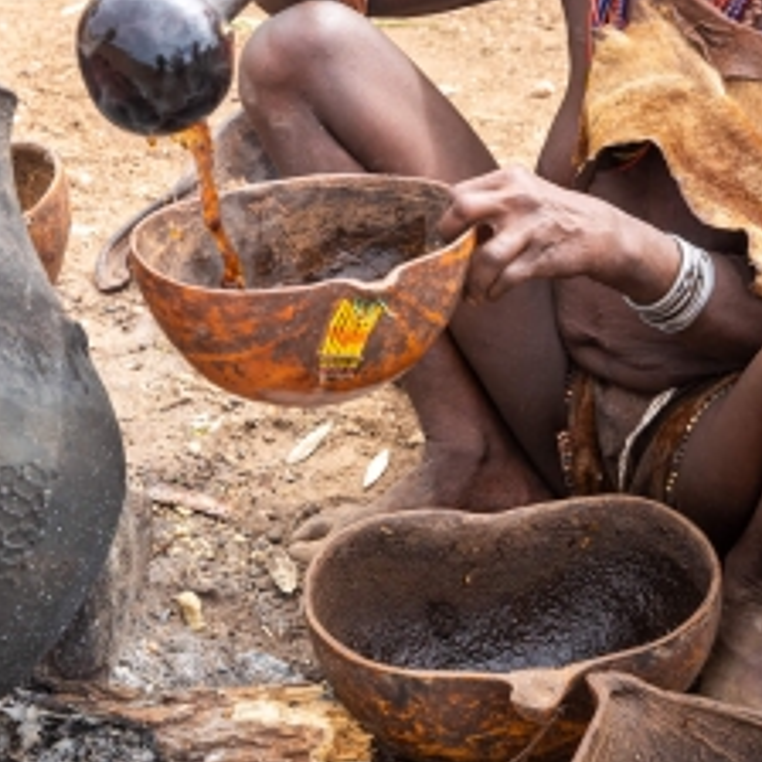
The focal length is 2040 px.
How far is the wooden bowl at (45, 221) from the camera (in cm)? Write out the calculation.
Opposite edges: (33, 141), (54, 284)
Real size ~ 24.0 cm
Size in the image = sqrt((54 - 33)**2 + (284 - 141)**2) = 145 px
Distance from the camera = focal length * real size / size in the image = 2040 * 24.0 / 145 = 337.7 cm
